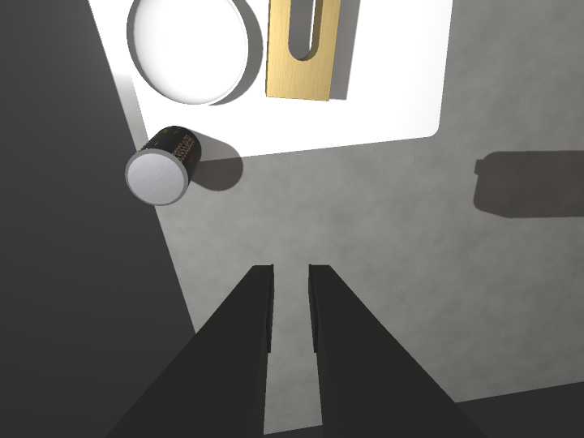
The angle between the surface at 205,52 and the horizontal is 0 deg.
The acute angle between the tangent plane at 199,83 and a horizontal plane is 31 deg.
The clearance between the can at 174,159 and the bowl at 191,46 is 3.4 centimetres.
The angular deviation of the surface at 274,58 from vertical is 90 deg.
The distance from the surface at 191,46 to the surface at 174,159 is 15.9 centimetres.
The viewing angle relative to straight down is 27 deg.
